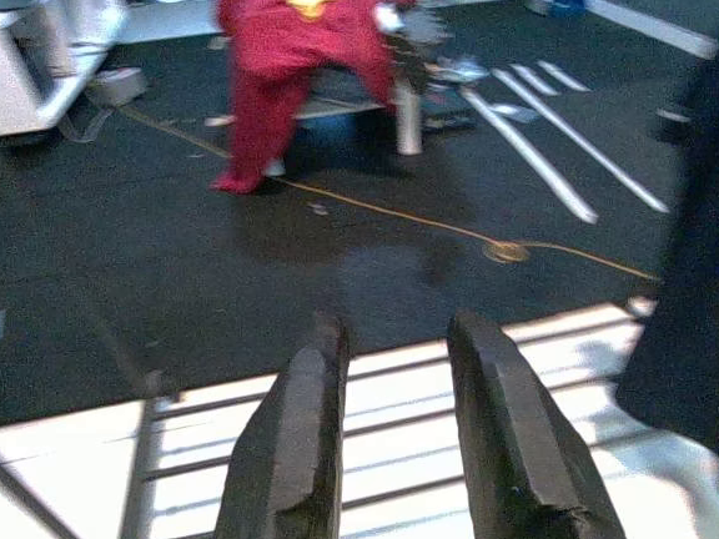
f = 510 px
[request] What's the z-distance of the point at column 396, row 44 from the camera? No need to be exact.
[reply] 112 centimetres
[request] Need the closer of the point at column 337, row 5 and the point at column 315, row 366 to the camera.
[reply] the point at column 315, row 366
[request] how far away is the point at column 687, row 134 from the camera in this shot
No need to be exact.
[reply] 60 centimetres
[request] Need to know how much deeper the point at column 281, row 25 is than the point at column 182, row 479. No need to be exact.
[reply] 34 centimetres
